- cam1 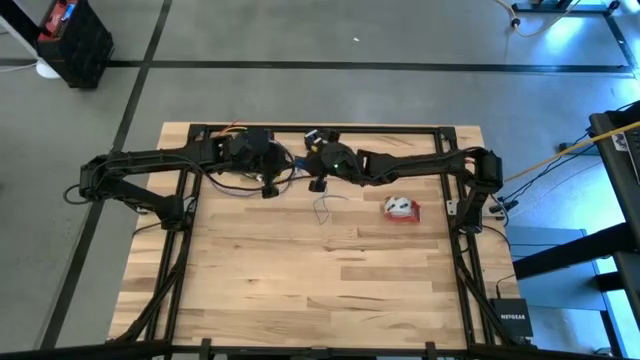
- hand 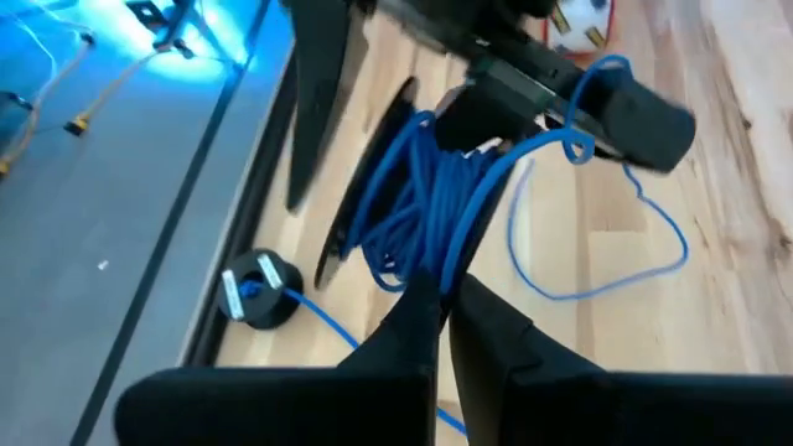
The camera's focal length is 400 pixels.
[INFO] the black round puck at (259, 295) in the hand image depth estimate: 0.348 m
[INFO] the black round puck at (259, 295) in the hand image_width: 0.073 m
